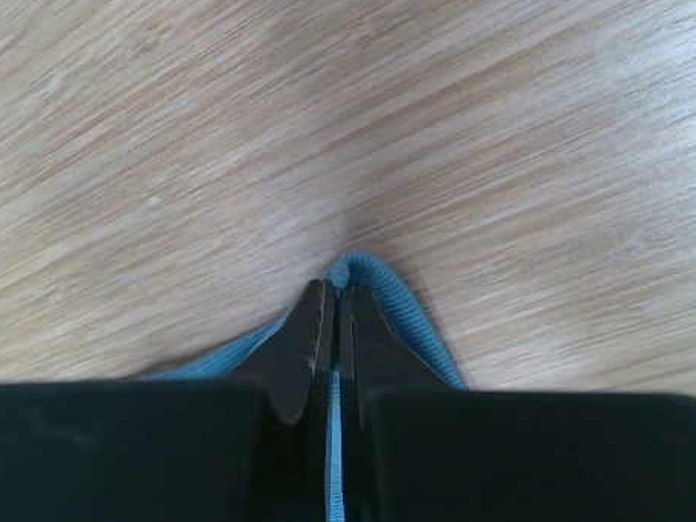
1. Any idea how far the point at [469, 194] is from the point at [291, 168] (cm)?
It comes to 4.6 cm.
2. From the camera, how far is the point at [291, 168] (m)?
Roughly 0.154 m from the viewpoint.
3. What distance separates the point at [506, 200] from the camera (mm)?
Its depth is about 144 mm.
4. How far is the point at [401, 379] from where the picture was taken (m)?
It's about 0.087 m away.
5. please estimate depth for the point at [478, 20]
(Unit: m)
Maybe 0.129 m.
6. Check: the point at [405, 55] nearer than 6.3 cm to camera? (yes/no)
no
